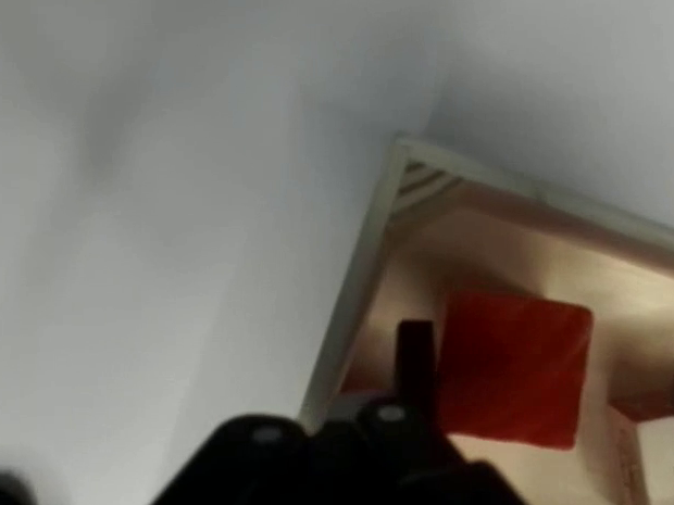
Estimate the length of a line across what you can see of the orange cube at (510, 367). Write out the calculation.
Physical size ≈ 3.3 cm
Endpoints: (500, 441), (521, 294)
Size in pixels = √((521 - 500)² + (441 - 294)²) = 148 px
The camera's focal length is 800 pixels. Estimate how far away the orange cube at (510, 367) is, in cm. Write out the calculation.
Depth = focal length · physical size / size in pixels = 800 · 3.3 / 148 = 17.8 cm
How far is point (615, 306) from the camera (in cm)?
22.1
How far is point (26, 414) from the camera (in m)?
0.224
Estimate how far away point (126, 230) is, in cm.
22.3
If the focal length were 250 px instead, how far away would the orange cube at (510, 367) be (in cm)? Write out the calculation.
Depth = focal length · physical size / size in pixels = 250 · 3.3 / 148 = 5.6 cm
